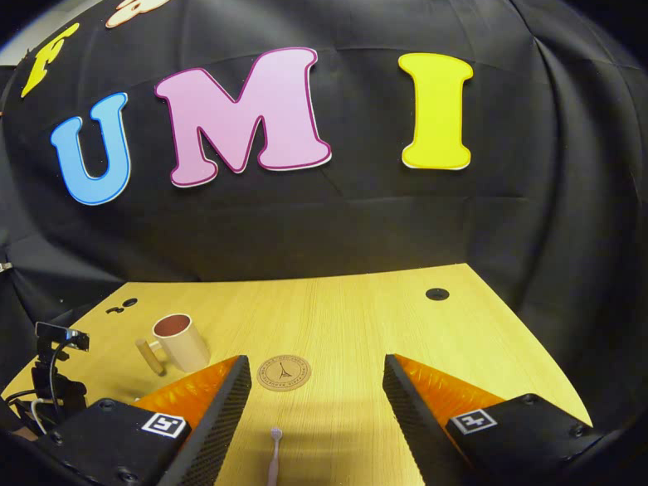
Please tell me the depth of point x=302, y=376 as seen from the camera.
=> 37 centimeters
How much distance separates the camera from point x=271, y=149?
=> 52 centimeters
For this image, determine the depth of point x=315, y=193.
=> 58 centimeters
